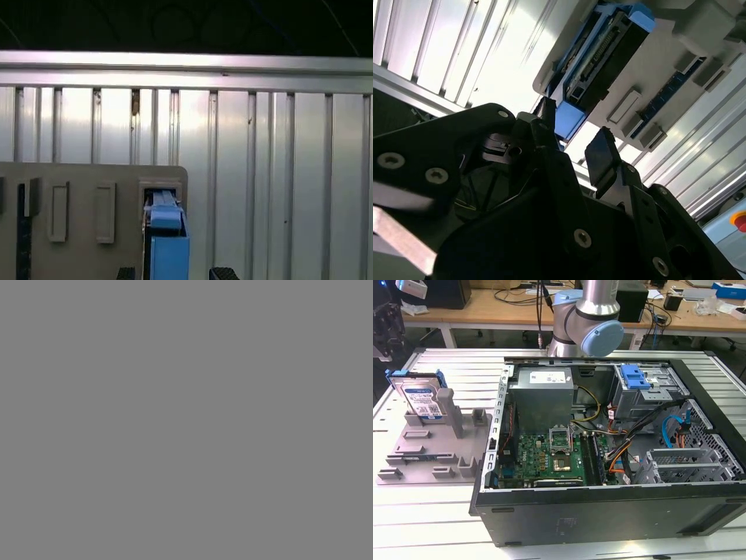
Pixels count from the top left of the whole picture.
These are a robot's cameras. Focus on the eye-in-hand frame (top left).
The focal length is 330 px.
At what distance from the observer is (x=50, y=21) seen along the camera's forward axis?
1.16m

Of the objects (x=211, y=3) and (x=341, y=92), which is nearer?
(x=341, y=92)

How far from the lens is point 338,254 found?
35.2 centimetres

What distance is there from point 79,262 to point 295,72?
0.955 feet

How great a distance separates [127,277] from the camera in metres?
0.14

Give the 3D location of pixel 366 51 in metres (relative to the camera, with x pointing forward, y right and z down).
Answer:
(1.269, 0.645, -0.320)

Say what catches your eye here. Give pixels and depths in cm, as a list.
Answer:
- desk [306, 199]: 35.1 cm
- disk [169, 257]: 17.5 cm

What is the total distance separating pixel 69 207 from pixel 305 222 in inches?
9.47

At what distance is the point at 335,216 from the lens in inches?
13.93

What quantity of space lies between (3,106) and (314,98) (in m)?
0.32

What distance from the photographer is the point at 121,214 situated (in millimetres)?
318

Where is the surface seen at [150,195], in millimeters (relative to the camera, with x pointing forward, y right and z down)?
(290, -32, 49)

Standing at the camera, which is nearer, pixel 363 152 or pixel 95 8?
pixel 363 152

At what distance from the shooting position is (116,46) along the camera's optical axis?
1.18 metres

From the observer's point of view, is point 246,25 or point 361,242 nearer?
point 361,242

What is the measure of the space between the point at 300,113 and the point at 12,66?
0.991 feet

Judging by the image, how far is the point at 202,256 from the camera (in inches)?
13.28

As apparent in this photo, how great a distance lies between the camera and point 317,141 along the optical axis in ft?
1.17
